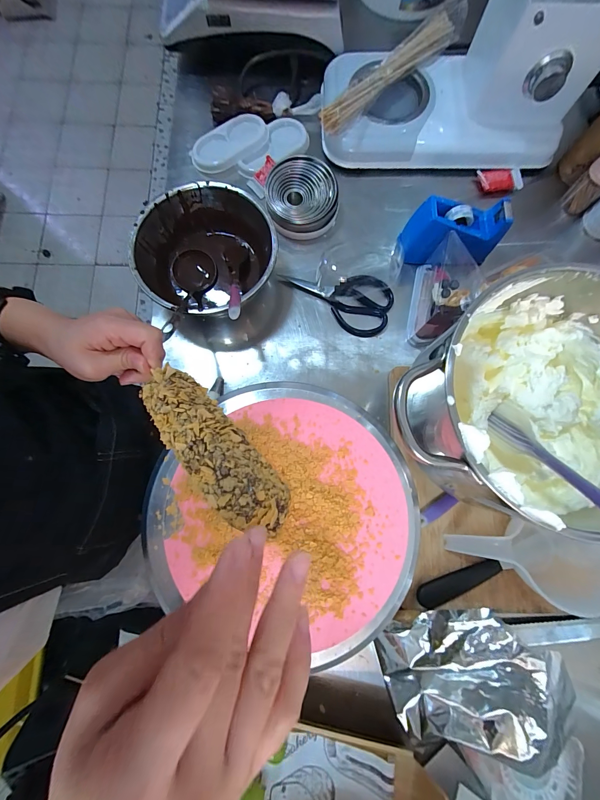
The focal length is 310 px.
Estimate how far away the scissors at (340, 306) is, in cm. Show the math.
Opposite edges: (284, 284), (387, 284)
True size across the view: about 17.2 cm
Size in the image = 387 - 284 = 103 px
Depth = focal length * true size / size in the image = 310 * 17.2 / 103 = 51.8 cm
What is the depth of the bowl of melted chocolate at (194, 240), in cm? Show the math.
Opposite edges: (131, 249), (277, 249)
True size across the view: about 22.8 cm
Size in the image = 277 - 131 = 146 px
Depth = focal length * true size / size in the image = 310 * 22.8 / 146 = 48.4 cm
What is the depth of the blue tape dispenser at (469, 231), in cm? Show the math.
Opposite edges: (401, 231), (508, 230)
True size across the view: about 16.9 cm
Size in the image = sqrt((508 - 401)^2 + (231 - 230)^2) = 107 px
Depth = focal length * true size / size in the image = 310 * 16.9 / 107 = 49.0 cm
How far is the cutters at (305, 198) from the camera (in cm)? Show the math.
Opposite edges: (301, 155), (301, 241)
True size across the view: about 14.3 cm
Size in the image = 241 - 155 = 86 px
Depth = focal length * true size / size in the image = 310 * 14.3 / 86 = 51.5 cm
